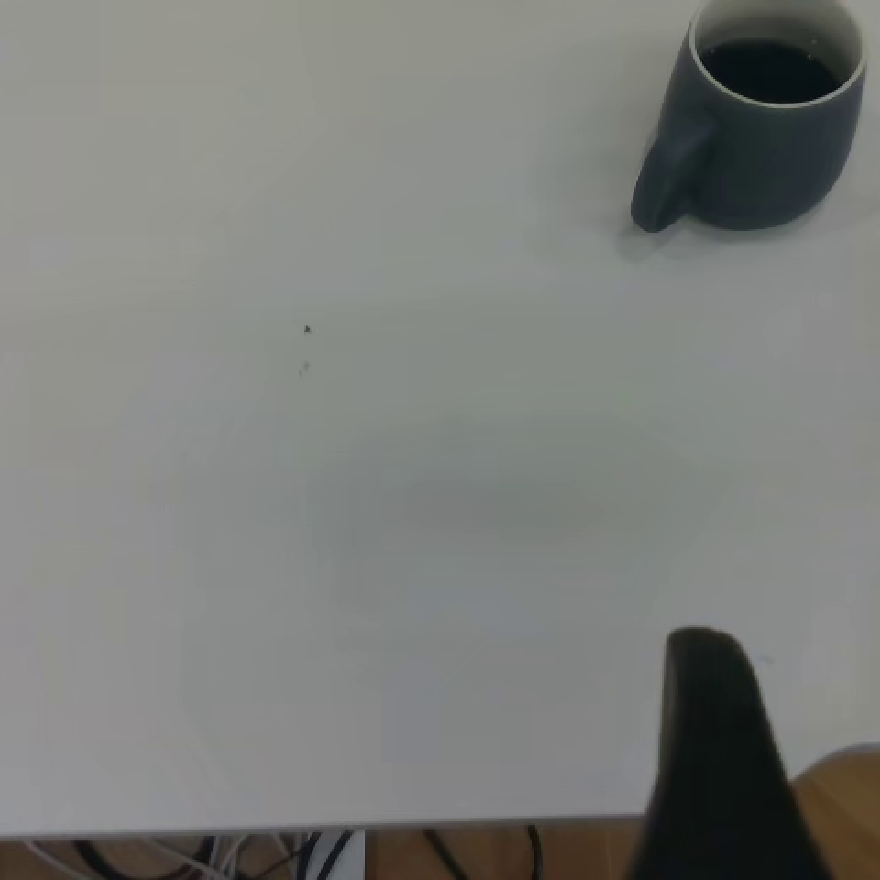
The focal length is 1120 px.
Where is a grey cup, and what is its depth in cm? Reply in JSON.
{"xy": [770, 110], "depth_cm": 48.5}
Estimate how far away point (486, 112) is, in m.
0.60
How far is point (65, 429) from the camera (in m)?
0.53
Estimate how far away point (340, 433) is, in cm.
52.1
